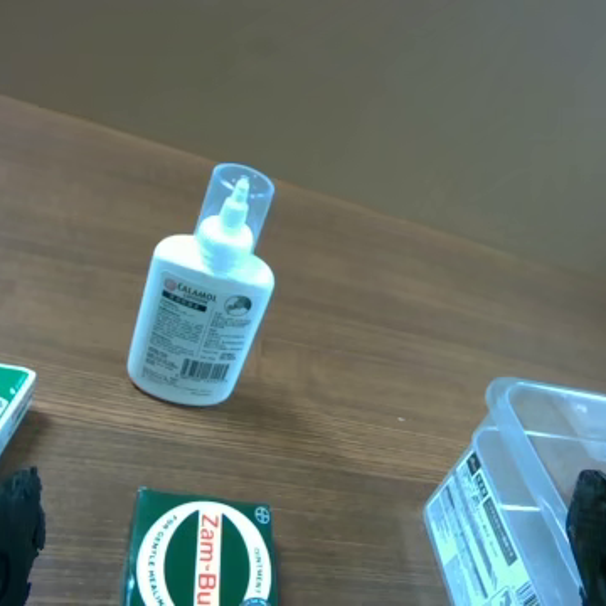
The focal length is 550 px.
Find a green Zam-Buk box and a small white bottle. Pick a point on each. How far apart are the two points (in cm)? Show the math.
Green Zam-Buk box: pixel (201, 547), depth ~ 22.4 cm
Small white bottle: pixel (209, 288), depth ~ 26.5 cm
Gap across the image ~ 10.8 cm
Depth gap = 26.5 - 22.4 = 4.1 cm
Straight-line distance = sqrt(gap across the image**2 + depth gap**2) = sqrt(10.8**2 + 4.1**2) = 11.6 cm
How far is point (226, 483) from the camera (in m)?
0.285
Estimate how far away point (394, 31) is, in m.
0.524
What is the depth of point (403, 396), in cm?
39.5
